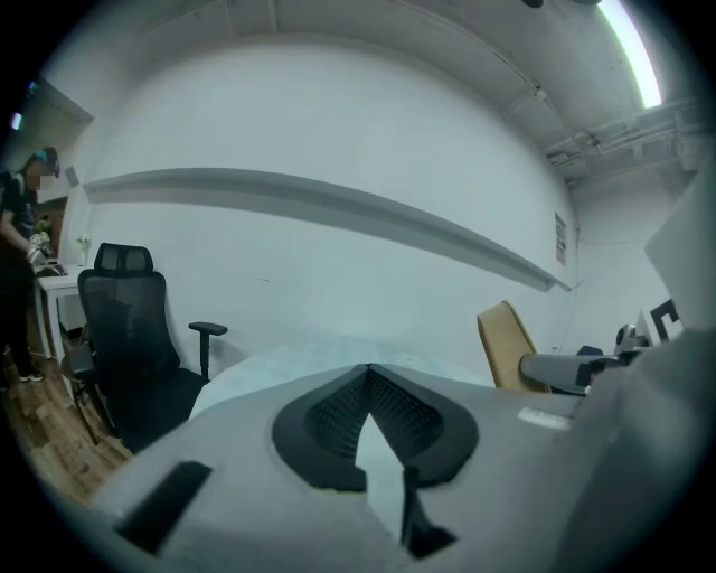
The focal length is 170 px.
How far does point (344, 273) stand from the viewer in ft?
2.956

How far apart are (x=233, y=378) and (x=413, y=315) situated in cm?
93.1

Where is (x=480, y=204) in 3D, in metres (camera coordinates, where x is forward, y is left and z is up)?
(0.892, -0.770, 0.521)

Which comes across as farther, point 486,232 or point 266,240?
point 486,232

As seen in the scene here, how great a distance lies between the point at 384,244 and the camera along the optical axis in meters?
0.944

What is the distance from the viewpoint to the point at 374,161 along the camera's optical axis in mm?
736

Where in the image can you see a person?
[17, 270]

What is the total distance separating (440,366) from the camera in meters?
0.717

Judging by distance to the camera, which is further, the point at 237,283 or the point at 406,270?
the point at 406,270

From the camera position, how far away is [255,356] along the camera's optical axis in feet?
1.670

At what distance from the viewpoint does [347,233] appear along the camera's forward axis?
2.940 ft

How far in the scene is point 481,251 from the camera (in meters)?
1.112

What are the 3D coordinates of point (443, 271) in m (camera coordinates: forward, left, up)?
(1.038, -0.543, 0.090)

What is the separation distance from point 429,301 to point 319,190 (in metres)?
0.907

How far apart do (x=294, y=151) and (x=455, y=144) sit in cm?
99.9

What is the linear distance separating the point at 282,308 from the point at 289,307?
0.037m

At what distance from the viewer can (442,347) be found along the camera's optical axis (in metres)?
1.068
